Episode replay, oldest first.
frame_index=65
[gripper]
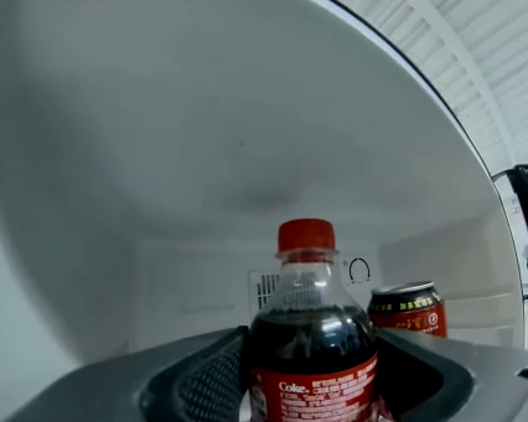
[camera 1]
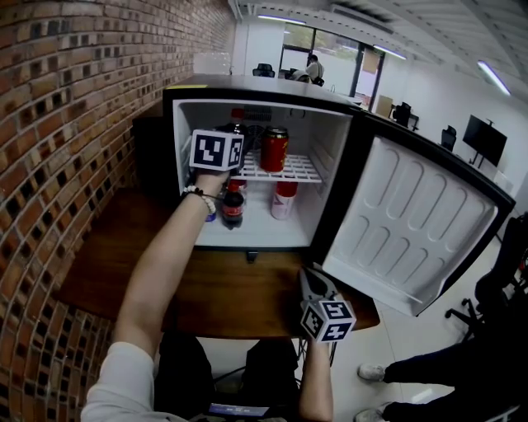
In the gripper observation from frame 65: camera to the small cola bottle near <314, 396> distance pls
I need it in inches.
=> About 1.9 inches.
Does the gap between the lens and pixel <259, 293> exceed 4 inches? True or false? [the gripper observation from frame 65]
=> True.
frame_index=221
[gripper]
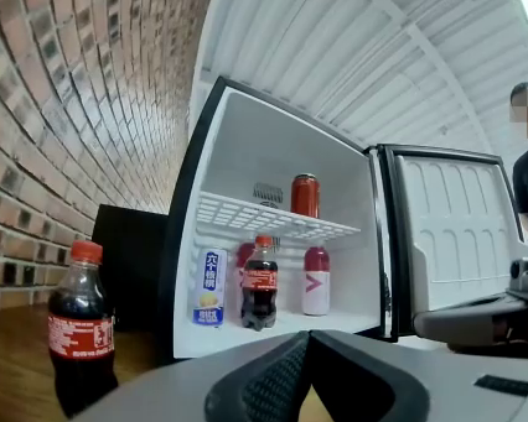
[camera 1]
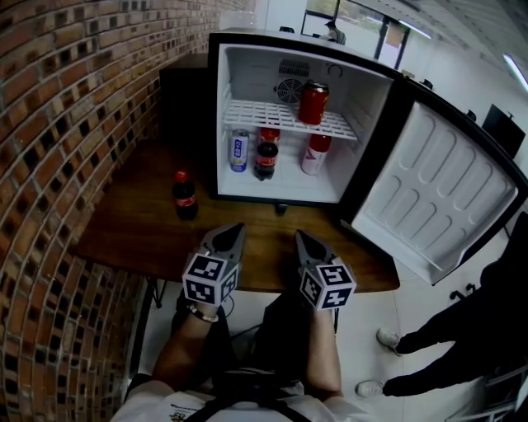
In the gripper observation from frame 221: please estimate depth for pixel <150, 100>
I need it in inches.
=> About 35.1 inches.
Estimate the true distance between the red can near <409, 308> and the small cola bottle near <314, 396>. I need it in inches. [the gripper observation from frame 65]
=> About 3.5 inches.
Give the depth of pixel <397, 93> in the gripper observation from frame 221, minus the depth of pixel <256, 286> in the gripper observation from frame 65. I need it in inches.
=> 53.9 inches.
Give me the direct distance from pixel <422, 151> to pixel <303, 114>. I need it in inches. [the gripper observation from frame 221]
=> About 12.3 inches.
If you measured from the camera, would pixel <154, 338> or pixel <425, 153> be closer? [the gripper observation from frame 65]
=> Pixel <425, 153>.
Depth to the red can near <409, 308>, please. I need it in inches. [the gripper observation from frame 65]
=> About 3.5 inches.
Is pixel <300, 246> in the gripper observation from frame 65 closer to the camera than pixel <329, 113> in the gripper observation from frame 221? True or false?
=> True.
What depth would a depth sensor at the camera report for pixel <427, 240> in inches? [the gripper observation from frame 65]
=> About 7.6 inches.
